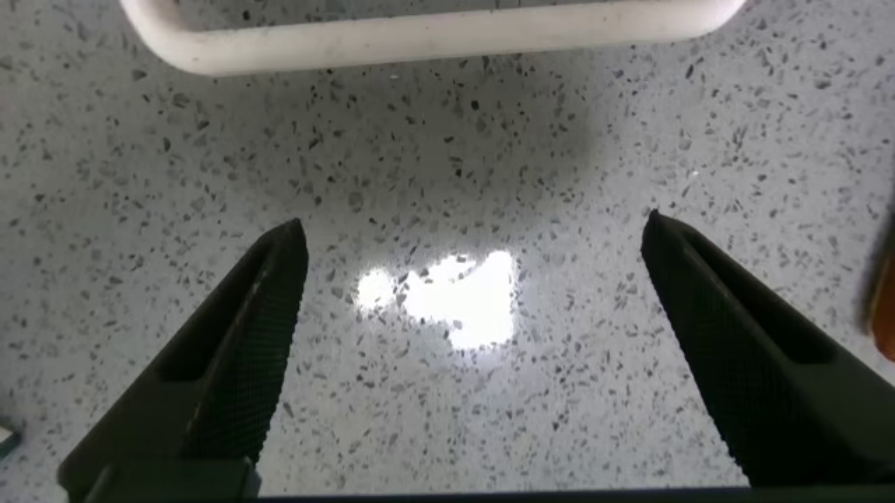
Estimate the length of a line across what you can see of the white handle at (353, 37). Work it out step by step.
Physical size ≈ 13.3 cm
Edge pixels: (141, 37), (695, 37)
Apparent size = 695 − 141 = 554 px
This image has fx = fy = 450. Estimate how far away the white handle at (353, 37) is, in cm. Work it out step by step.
Depth = focal length × physical size / apparent size = 450 × 13.3 / 554 = 10.8 cm
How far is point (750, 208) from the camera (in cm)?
17.0
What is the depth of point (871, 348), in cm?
19.2
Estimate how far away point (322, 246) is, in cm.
16.3
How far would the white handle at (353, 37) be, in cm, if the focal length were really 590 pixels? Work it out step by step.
Depth = focal length × physical size / apparent size = 590 × 13.3 / 554 = 14.2 cm
